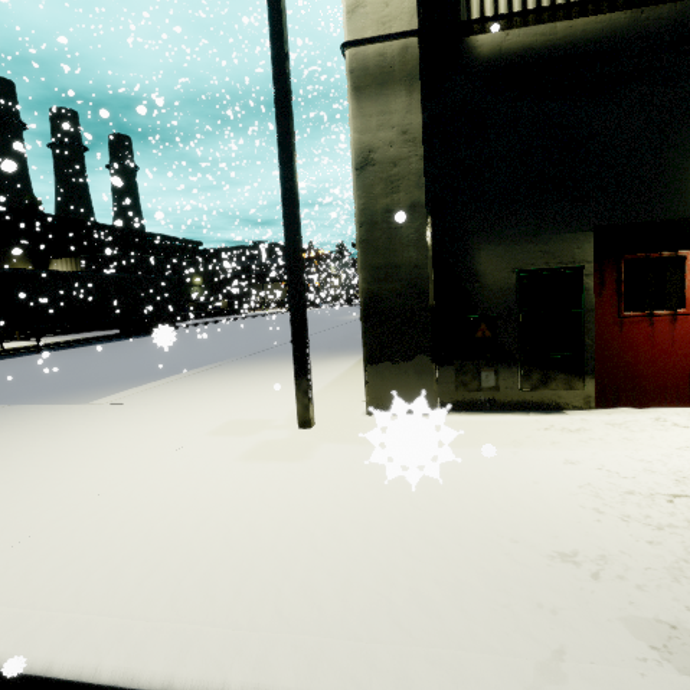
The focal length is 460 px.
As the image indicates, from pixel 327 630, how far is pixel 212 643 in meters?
0.56

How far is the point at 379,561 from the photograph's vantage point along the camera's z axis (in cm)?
293

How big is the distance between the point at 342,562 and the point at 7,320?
2367cm

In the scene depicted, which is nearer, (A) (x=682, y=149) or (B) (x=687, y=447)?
(B) (x=687, y=447)

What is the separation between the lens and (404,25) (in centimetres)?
568

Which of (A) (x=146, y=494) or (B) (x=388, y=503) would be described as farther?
(A) (x=146, y=494)

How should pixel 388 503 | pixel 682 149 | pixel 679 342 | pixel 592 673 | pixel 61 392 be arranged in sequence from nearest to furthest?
pixel 592 673
pixel 388 503
pixel 682 149
pixel 679 342
pixel 61 392

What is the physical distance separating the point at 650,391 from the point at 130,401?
8278 millimetres

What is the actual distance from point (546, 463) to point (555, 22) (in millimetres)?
5225

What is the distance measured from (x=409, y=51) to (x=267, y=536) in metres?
5.76

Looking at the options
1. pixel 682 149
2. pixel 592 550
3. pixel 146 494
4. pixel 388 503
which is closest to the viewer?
pixel 592 550

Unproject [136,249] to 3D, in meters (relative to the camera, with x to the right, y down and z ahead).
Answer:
(-24.62, -11.29, 54.98)

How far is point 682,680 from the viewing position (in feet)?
6.19

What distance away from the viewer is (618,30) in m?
5.33

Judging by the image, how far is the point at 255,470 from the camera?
15.2 ft

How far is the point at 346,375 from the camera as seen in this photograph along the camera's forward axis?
979 cm

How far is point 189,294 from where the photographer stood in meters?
51.4

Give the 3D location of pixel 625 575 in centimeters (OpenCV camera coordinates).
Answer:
(161, 132, 262)

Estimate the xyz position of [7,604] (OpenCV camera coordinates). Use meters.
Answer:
(-1.98, 1.52, 2.80)

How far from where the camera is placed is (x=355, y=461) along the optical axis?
4693 mm

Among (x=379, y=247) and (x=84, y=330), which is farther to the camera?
(x=84, y=330)

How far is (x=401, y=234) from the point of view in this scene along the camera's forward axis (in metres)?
6.00

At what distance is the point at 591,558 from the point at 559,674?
104cm
